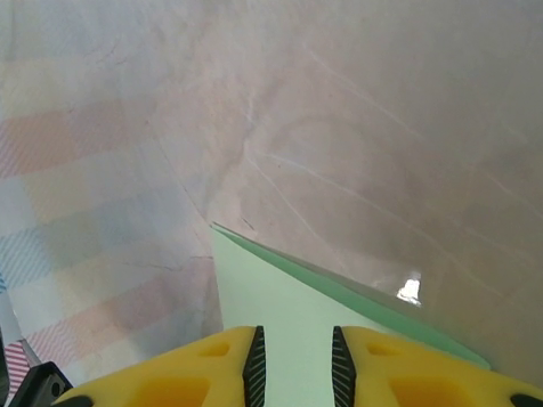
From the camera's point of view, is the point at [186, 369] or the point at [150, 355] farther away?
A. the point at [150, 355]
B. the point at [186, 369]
A. the point at [150, 355]
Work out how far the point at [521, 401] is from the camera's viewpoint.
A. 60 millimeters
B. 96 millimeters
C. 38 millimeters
A. 60 millimeters
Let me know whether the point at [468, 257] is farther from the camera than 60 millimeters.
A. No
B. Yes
B. Yes
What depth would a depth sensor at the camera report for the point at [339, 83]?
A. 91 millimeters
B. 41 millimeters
A. 91 millimeters
